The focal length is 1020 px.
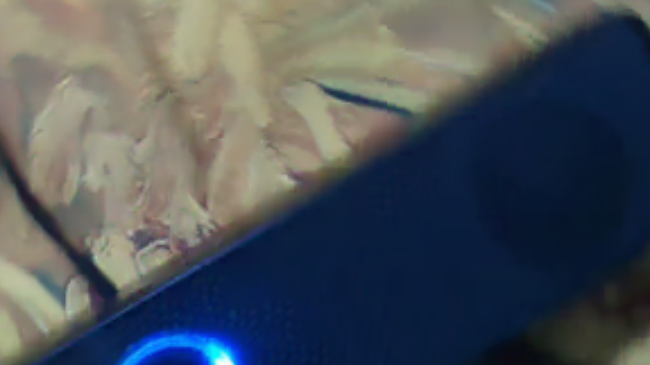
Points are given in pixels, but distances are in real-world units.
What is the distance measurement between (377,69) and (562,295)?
0.095 metres

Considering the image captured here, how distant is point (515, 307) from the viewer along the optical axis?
0.262 metres

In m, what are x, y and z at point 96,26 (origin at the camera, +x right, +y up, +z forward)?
(-0.070, 0.048, 0.305)

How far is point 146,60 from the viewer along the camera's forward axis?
30.9cm

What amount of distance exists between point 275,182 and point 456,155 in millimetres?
80

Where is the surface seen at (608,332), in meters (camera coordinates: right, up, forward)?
(0.087, -0.046, 0.338)

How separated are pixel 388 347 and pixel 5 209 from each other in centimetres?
12.7

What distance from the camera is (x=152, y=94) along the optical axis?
31.0 centimetres

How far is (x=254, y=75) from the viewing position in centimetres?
31.6

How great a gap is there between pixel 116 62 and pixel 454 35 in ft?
0.348

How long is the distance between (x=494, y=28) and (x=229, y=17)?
3.29 inches

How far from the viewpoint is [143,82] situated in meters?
0.310

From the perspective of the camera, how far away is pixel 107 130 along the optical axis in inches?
12.15

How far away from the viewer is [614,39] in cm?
26.3

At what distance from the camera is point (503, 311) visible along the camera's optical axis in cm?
26.2

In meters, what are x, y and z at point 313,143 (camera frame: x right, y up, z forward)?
(-0.004, 0.012, 0.321)

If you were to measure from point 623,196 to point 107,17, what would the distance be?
154 mm

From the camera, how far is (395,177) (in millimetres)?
252
